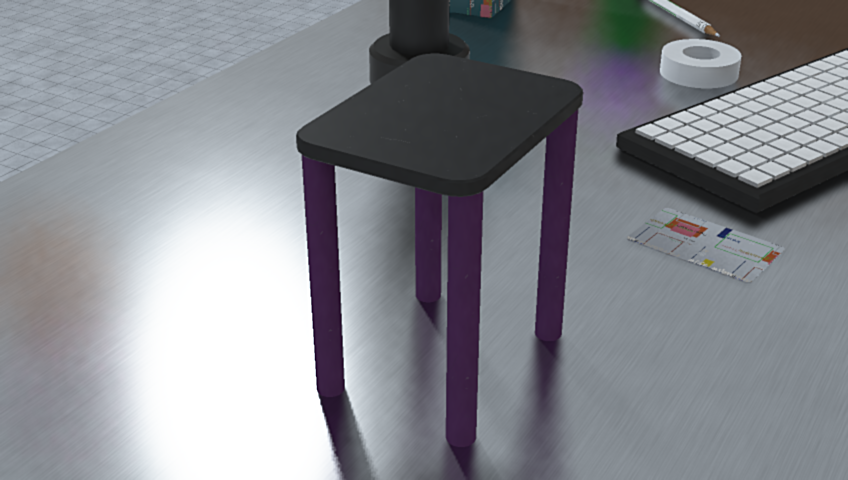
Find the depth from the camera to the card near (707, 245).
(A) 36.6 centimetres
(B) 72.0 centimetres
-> (B)
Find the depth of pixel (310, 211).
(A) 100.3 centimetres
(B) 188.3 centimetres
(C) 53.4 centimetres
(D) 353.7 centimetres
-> (C)
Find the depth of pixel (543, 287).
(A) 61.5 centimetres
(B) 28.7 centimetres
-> (A)
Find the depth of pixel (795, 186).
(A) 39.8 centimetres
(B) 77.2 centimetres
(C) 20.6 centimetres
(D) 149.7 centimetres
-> (B)
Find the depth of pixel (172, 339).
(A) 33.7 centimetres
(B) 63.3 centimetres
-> (B)
